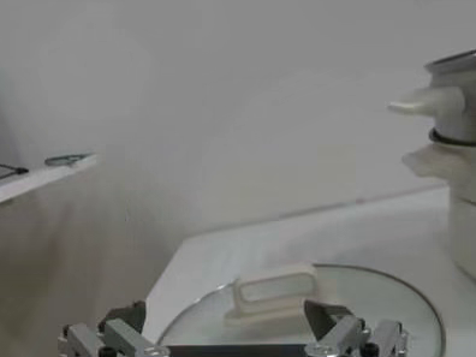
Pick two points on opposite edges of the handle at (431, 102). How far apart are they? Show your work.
Actual span ≈ 6.4 cm
Opposite edges: (394, 102), (464, 102)
Apparent span = 464 − 394 = 70 px
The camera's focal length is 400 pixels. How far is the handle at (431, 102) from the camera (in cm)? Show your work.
Distance = focal length × actual span ÷ apparent span = 400 × 6.4 ÷ 70 = 36.6 cm
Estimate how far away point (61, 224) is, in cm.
88.4
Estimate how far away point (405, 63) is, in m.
0.649
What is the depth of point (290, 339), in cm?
39.0
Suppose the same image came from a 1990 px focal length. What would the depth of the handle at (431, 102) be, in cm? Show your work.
Distance = focal length × actual span ÷ apparent span = 1990 × 6.4 ÷ 70 = 181.9 cm
